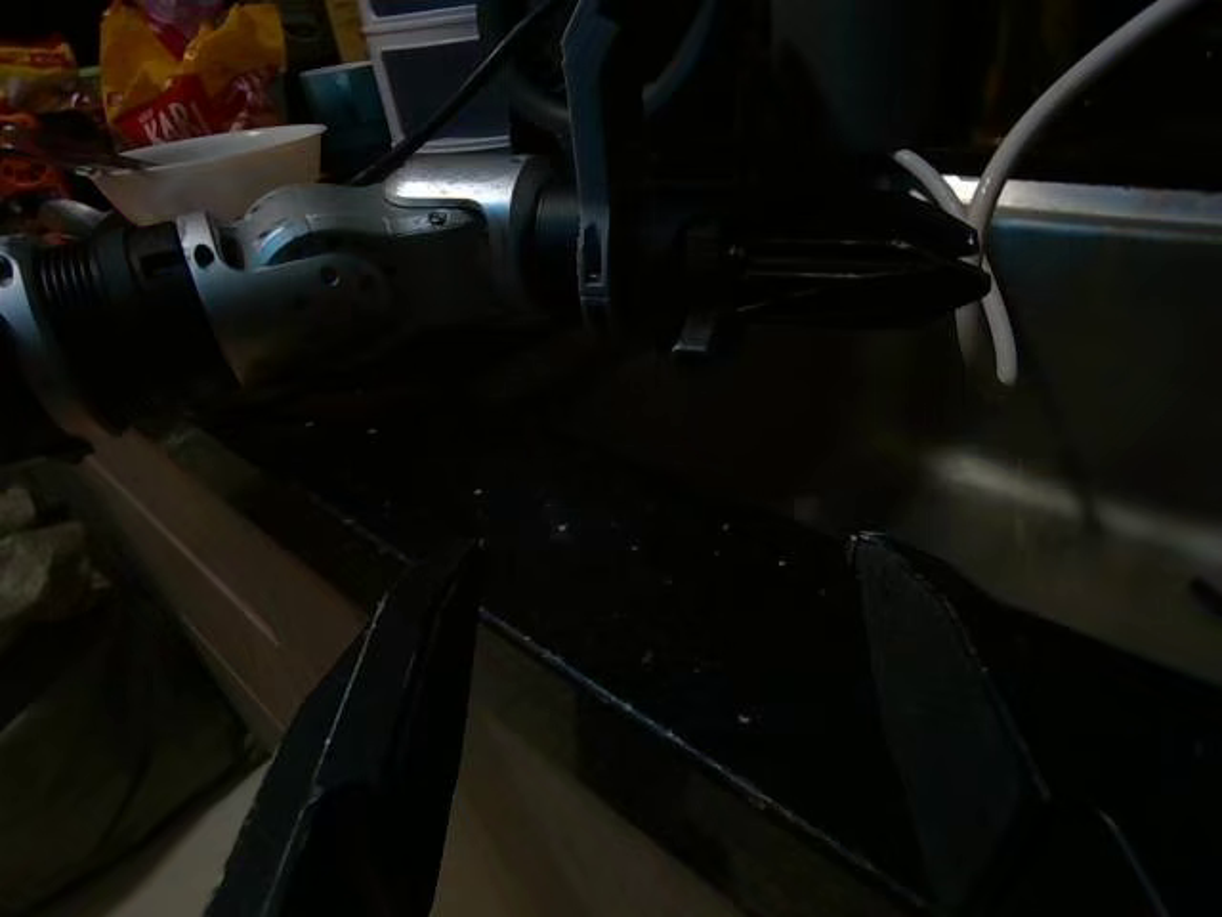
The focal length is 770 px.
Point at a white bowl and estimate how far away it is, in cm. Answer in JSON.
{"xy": [218, 172], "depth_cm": 46.3}
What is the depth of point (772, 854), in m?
0.122
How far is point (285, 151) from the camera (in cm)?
49.9
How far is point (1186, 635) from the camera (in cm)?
42.3
